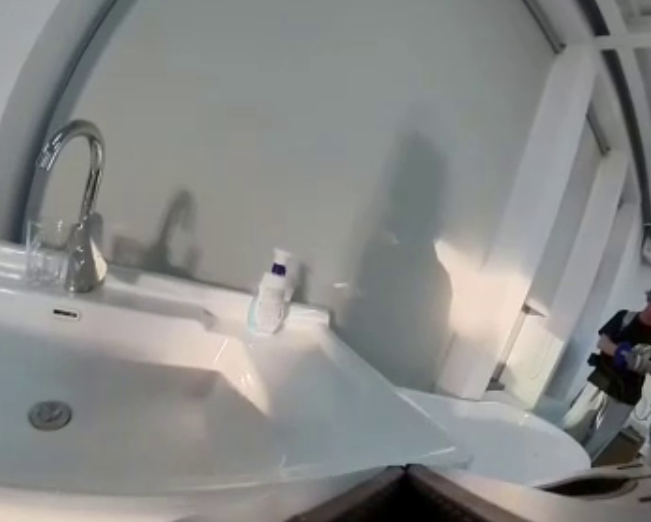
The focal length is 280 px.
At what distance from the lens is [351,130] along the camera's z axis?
2.605 ft

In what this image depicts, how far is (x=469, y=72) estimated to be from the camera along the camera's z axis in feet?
3.029

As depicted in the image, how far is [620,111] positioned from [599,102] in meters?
0.166

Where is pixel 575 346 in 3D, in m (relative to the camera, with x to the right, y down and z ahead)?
(1.976, 0.596, 1.629)

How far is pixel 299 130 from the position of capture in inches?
29.07

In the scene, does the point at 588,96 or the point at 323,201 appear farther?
the point at 588,96

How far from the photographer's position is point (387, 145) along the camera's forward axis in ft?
2.778

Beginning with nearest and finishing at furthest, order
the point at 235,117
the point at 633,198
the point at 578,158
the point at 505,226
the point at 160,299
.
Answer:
the point at 160,299, the point at 235,117, the point at 505,226, the point at 578,158, the point at 633,198

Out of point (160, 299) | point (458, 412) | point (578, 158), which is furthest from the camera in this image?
point (578, 158)

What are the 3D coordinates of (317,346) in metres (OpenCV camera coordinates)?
(-0.019, 0.168, 0.555)

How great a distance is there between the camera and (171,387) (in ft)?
1.321

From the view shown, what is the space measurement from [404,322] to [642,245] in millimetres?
3303

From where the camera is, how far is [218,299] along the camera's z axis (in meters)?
0.565

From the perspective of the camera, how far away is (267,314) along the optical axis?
0.534 meters

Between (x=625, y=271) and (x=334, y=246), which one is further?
(x=625, y=271)

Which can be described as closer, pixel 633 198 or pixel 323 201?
pixel 323 201

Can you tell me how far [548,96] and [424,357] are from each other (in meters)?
1.439

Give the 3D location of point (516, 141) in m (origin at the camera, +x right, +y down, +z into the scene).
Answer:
(0.811, -0.588, 1.093)

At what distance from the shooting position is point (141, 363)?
42.9cm

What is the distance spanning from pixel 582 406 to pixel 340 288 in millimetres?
1490

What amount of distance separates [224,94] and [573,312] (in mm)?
2078

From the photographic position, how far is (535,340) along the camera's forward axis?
1.514 m

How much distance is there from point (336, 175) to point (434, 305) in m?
0.609
